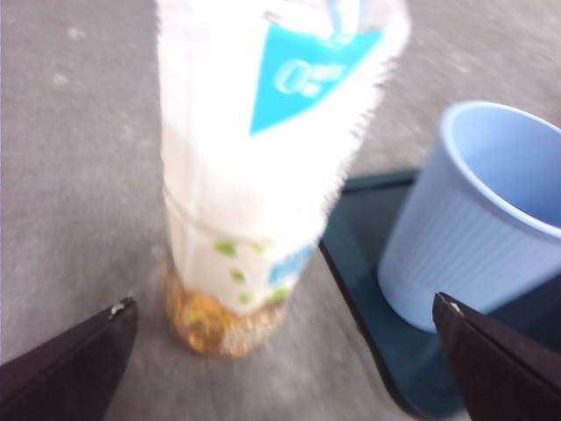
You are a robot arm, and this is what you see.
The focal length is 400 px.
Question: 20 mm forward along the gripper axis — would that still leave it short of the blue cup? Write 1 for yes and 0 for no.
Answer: 1

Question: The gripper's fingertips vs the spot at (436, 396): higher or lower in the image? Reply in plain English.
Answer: The gripper's fingertips are higher in the image.

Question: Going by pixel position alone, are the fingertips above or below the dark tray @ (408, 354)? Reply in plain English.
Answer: The fingertips appear above the dark tray @ (408, 354) in the shot.

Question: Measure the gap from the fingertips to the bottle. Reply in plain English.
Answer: Around 68 mm, I'd say.

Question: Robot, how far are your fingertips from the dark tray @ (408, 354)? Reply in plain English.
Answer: 124 mm from the fingertips.

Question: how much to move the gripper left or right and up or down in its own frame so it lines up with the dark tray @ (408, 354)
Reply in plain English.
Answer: Go 65 mm right and 78 mm down.

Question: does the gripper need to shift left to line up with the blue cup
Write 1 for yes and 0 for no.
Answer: 0

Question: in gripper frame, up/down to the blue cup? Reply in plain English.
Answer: Go 4 mm up.

